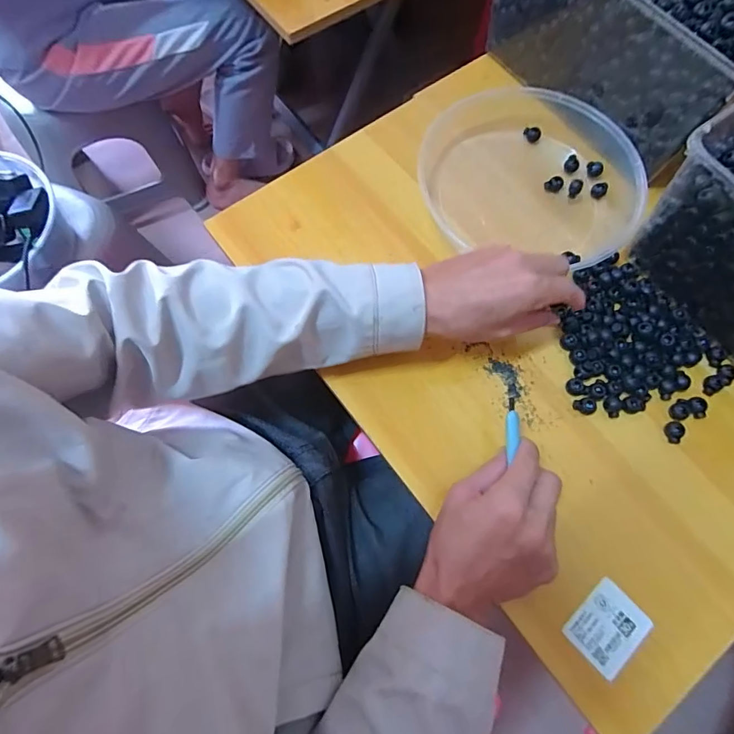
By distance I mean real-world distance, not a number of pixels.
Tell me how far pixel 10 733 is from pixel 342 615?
0.847 ft

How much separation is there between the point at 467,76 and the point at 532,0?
0.10 meters

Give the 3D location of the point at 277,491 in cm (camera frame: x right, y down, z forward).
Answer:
(-7.2, 10.0, 35.6)

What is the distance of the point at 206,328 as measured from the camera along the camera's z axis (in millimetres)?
326

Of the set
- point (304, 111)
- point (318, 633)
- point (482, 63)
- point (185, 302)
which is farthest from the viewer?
point (304, 111)

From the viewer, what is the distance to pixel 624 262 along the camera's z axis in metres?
0.46

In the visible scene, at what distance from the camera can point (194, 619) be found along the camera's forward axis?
285mm

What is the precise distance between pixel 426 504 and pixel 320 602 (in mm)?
120

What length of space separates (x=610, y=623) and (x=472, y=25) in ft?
3.63

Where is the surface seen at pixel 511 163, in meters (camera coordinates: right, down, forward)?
(0.164, -0.231, 0.502)

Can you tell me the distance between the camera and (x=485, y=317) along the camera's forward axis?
346 millimetres

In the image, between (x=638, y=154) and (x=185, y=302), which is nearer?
(x=185, y=302)

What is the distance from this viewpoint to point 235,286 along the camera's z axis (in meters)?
0.34

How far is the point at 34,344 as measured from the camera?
0.26m

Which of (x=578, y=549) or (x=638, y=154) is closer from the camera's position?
(x=578, y=549)

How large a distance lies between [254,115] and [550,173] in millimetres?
653

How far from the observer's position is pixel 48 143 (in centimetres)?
85.1

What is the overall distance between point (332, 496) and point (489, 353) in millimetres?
205

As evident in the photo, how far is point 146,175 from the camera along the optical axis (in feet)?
3.94

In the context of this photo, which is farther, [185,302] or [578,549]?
[578,549]

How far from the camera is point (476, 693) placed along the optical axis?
0.996 ft

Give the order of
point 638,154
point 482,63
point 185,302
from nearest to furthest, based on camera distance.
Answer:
point 185,302, point 638,154, point 482,63

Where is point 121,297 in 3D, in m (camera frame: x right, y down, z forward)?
(-0.167, -0.047, 0.301)
